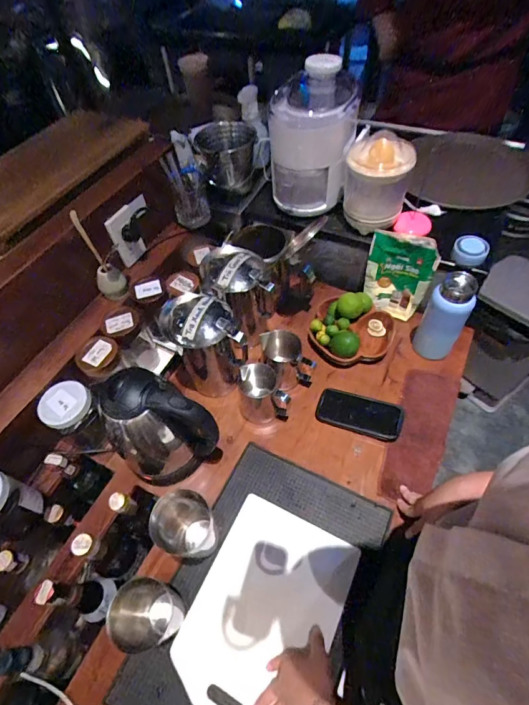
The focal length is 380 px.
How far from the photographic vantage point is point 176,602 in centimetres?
58.7

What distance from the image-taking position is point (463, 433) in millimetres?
1361

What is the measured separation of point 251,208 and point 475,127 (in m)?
1.030

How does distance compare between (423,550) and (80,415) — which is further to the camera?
(80,415)

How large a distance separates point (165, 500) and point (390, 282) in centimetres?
64.5

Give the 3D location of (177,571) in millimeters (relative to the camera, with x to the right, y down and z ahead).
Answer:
(-145, 367, 628)

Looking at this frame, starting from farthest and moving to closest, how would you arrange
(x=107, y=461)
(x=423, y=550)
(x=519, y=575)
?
(x=107, y=461) → (x=423, y=550) → (x=519, y=575)

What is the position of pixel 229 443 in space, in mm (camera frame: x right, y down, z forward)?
(-70, 183, 757)

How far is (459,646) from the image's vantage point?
0.756 feet

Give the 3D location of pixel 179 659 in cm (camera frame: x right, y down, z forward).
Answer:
(-12.6, 45.3, 55.5)

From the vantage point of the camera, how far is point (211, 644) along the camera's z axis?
0.567 m

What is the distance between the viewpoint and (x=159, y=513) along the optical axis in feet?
1.688

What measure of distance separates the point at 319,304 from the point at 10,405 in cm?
67.1

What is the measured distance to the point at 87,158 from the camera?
77.9cm

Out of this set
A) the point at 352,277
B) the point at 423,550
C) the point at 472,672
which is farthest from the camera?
the point at 352,277

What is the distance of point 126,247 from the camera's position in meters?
0.815

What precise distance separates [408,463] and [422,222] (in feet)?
1.736

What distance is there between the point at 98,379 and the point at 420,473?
0.620 metres

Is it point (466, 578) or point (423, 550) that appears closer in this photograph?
point (466, 578)

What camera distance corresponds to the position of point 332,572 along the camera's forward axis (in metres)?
0.606

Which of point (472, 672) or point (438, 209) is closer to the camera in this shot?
point (472, 672)

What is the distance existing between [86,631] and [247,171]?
1.003 metres

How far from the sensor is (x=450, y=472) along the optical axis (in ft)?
4.228
